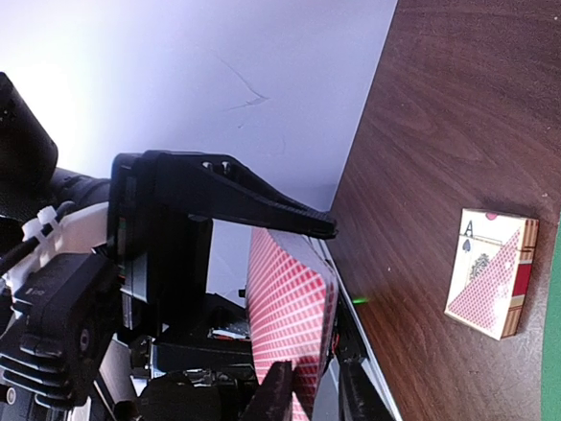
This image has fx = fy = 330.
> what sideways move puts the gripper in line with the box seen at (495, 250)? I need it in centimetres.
right by 13.4cm
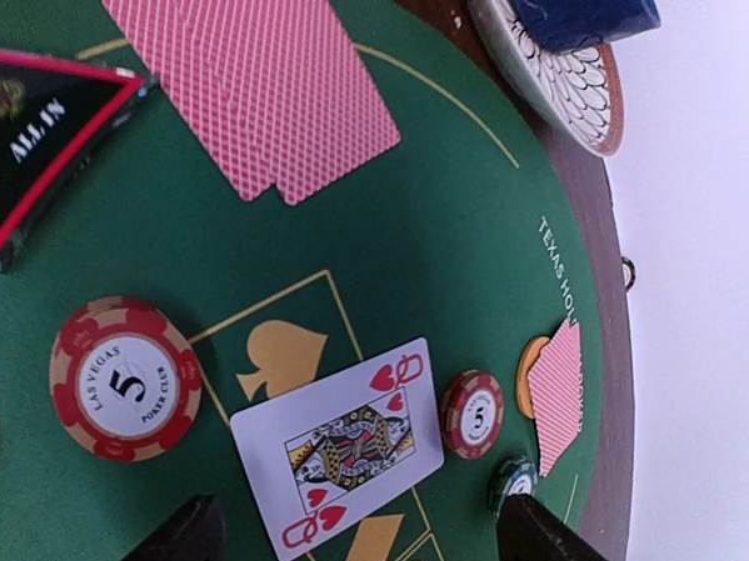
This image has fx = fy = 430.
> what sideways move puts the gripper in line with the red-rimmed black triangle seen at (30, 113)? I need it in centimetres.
left by 8.5cm
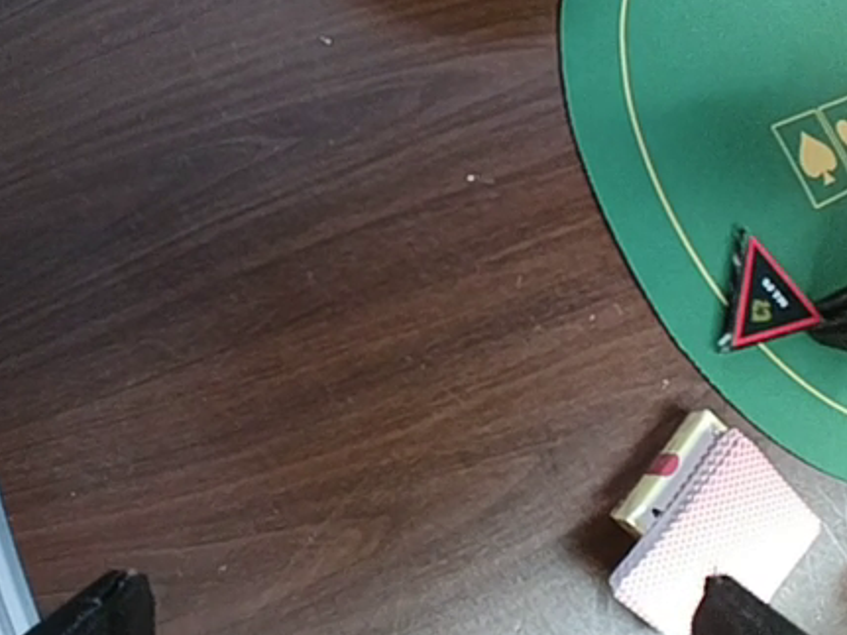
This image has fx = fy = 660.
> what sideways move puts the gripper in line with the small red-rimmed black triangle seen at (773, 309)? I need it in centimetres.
right by 18.3cm
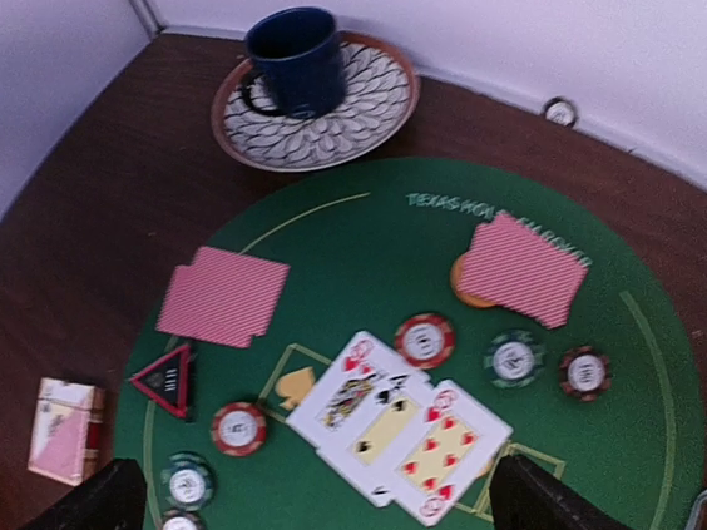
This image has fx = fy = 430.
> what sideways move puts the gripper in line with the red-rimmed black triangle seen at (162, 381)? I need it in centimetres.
left by 12.3cm
